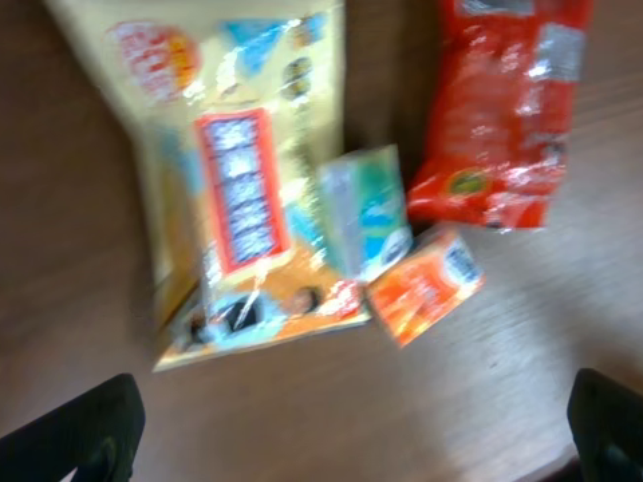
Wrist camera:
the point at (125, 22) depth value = 20cm
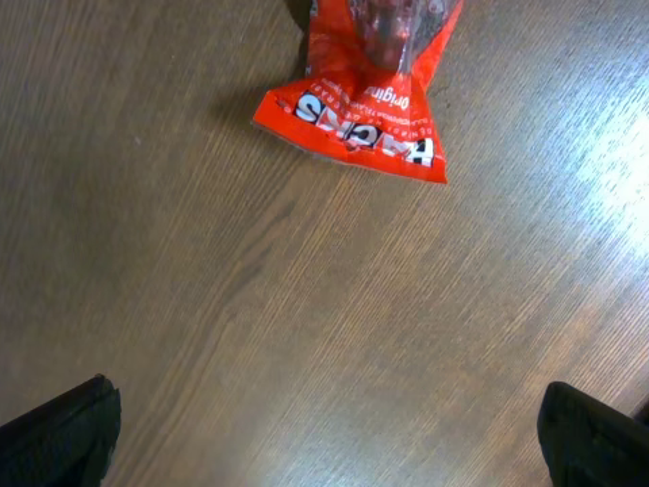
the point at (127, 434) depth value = 37cm
